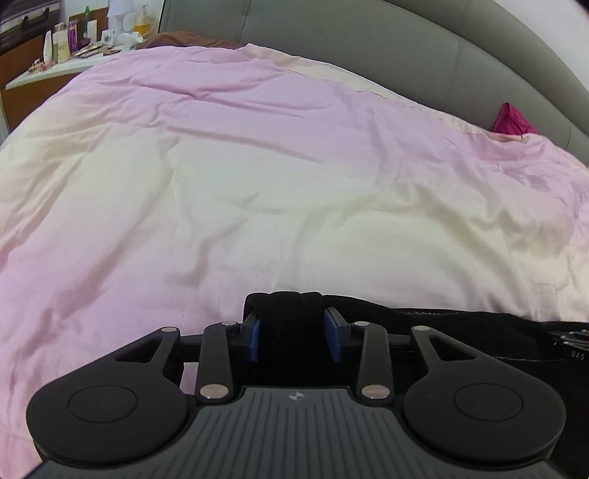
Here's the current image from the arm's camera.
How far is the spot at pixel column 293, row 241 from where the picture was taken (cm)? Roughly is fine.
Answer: 24 centimetres
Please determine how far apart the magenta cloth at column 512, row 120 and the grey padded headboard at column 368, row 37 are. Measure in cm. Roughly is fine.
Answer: 50 centimetres
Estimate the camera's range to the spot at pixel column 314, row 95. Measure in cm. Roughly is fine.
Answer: 41 centimetres
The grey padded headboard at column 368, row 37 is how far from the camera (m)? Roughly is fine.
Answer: 0.62 metres
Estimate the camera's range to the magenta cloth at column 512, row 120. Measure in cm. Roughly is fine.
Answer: 56 centimetres
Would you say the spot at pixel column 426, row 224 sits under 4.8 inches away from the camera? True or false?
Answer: false
